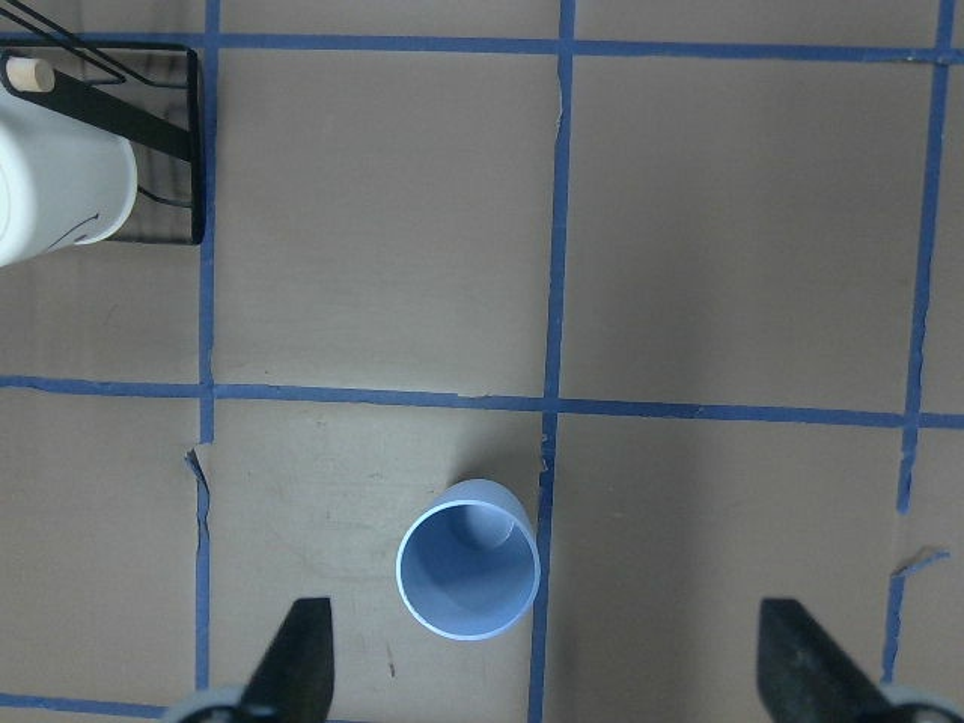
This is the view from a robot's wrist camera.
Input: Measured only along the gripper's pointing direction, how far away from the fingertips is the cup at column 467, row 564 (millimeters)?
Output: 300mm
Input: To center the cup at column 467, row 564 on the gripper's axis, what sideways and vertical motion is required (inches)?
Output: left 1.1in / down 4.4in
